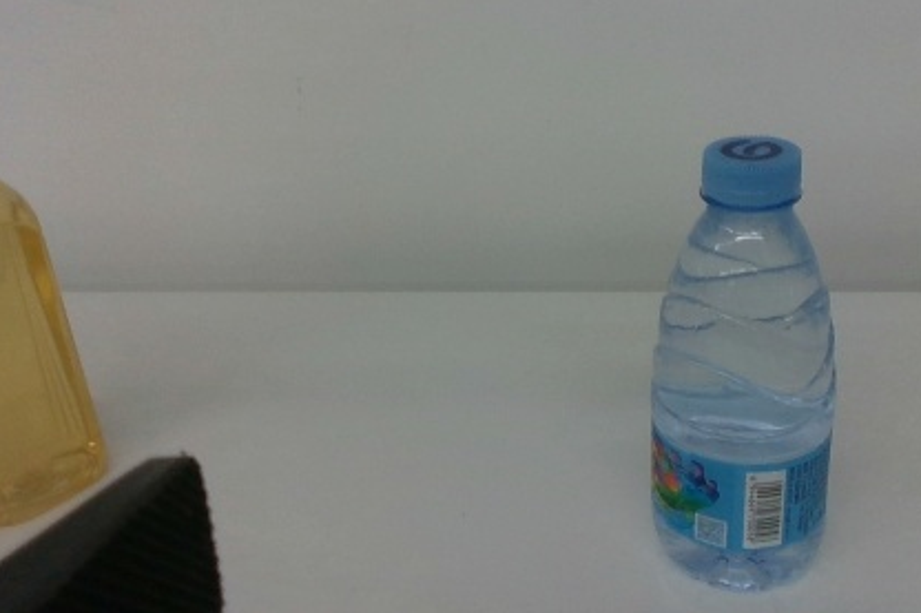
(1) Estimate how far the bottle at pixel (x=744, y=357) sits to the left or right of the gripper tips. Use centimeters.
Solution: 6.0 cm to the right.
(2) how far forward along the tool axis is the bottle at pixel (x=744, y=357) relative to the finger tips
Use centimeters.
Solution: Around 20.3 cm.
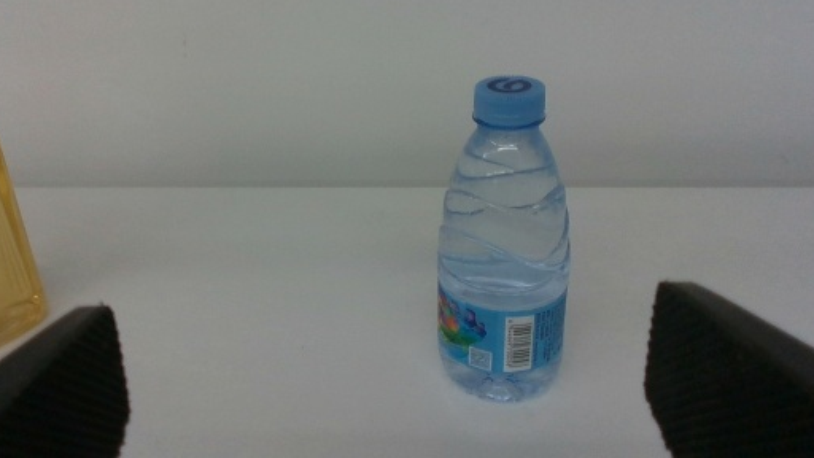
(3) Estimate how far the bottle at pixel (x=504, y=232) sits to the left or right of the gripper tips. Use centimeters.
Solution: 6.0 cm to the right.
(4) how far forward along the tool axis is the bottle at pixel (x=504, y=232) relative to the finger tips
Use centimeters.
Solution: Around 20.3 cm.
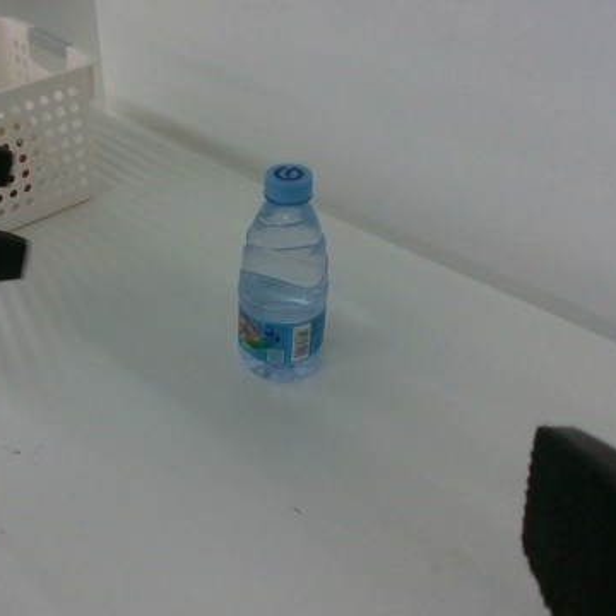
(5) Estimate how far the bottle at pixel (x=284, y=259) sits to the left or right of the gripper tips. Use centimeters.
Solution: 3.3 cm to the right.
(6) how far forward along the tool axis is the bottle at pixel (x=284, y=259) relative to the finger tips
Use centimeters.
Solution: Around 39.9 cm.
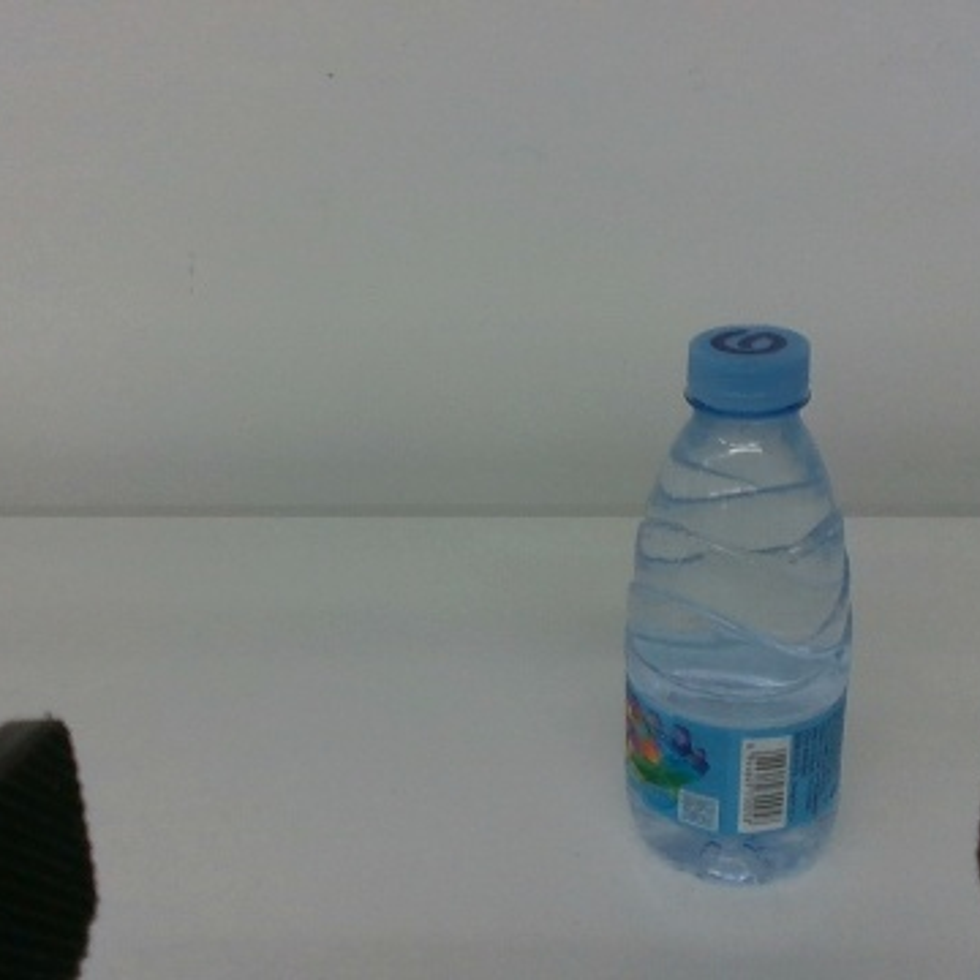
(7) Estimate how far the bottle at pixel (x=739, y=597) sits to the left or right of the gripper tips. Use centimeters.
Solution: 6.1 cm to the right.
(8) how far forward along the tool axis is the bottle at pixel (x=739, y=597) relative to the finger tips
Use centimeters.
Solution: Around 20.5 cm.
